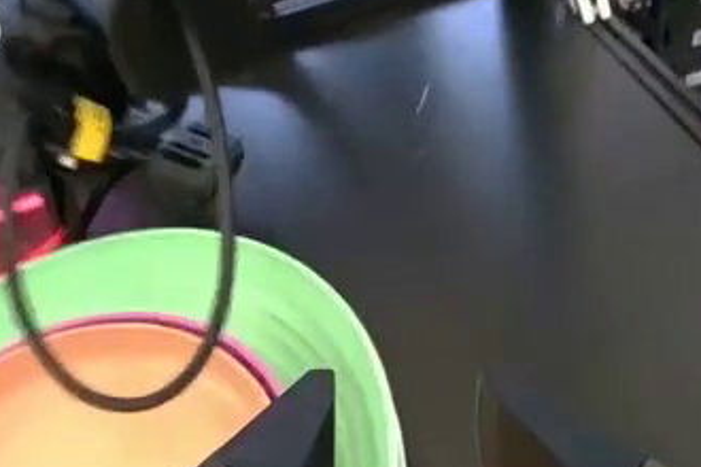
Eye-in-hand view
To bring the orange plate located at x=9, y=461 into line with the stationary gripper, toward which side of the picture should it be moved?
right

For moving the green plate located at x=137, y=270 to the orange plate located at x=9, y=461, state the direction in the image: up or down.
down

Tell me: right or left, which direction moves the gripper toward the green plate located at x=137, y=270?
left

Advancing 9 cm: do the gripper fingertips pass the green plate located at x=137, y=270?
no

